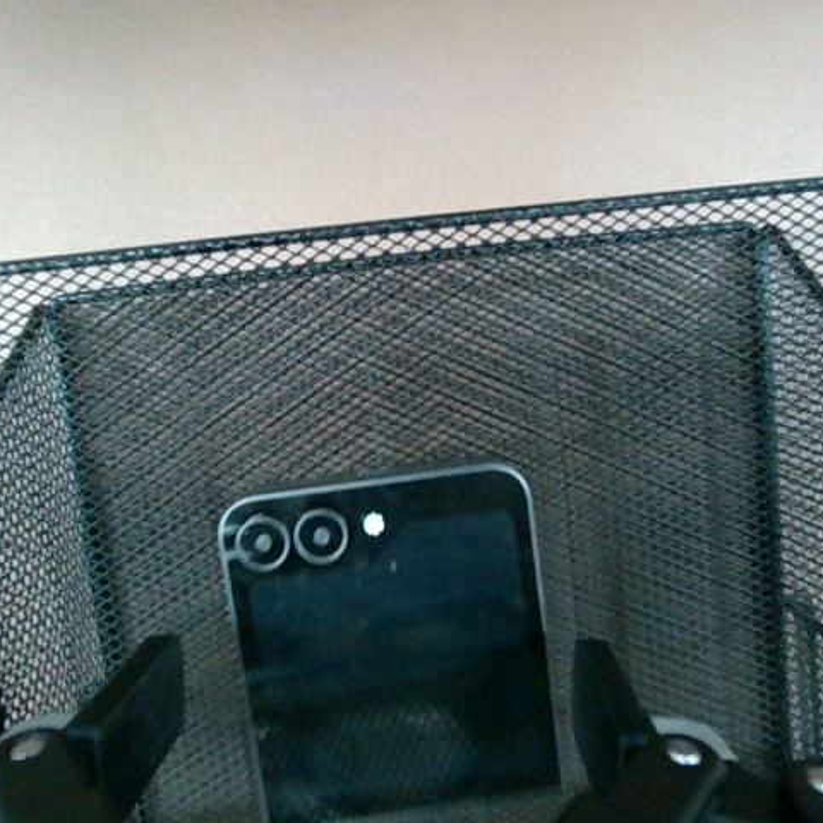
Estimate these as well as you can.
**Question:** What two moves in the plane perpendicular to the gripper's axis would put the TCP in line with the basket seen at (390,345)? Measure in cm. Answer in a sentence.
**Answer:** To line the gripper up with the basket seen at (390,345) in its own frame, it should move 0.1 centimetres left and 7.5 centimetres up.

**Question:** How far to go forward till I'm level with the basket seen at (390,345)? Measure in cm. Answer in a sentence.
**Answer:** The axial distance from the jaws to the basket seen at (390,345) is 7.0 centimetres.

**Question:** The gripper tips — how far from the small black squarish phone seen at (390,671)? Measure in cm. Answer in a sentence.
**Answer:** Measured from the fingertips, the small black squarish phone seen at (390,671) is 1.3 centimetres away.

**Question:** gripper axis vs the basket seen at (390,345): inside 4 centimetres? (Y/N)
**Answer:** N

